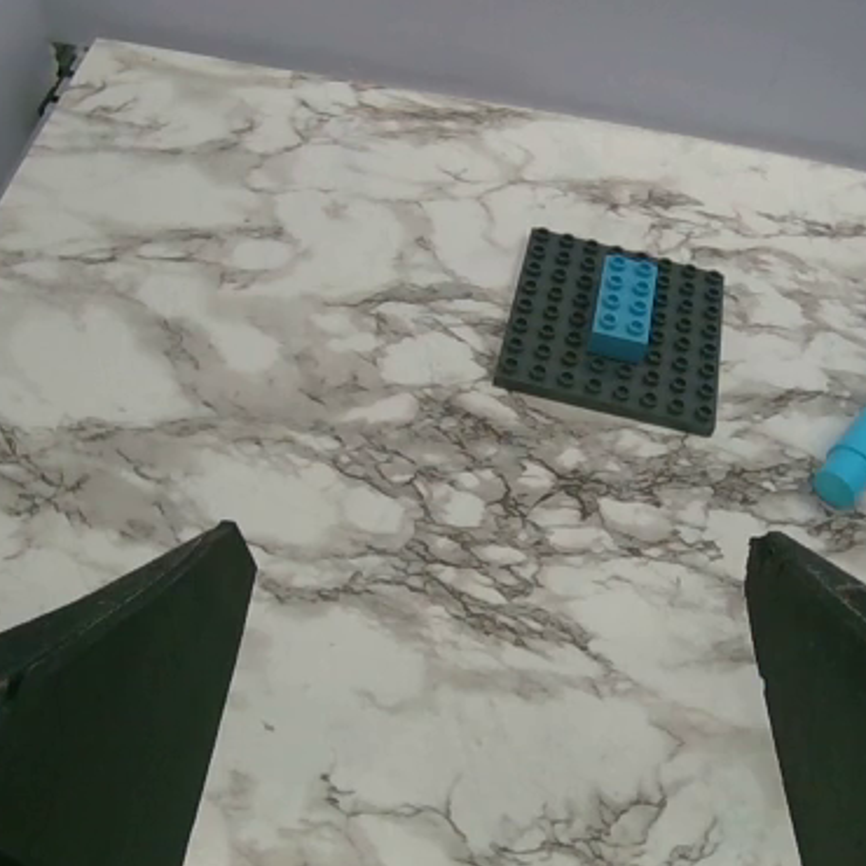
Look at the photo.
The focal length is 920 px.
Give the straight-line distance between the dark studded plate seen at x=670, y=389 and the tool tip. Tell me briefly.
15.4 inches, roughly.

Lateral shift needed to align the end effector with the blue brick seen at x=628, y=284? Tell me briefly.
About 2.5 inches right.

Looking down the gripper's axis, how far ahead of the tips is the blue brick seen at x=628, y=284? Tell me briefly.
About 13.1 inches along the axis.

